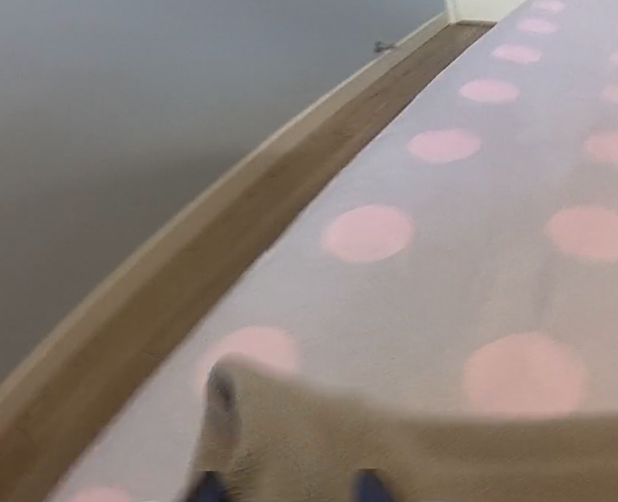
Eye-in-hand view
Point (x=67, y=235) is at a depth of 117 cm.
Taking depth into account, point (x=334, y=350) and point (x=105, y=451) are 16 cm apart.
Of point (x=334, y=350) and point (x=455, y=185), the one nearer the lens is point (x=334, y=350).
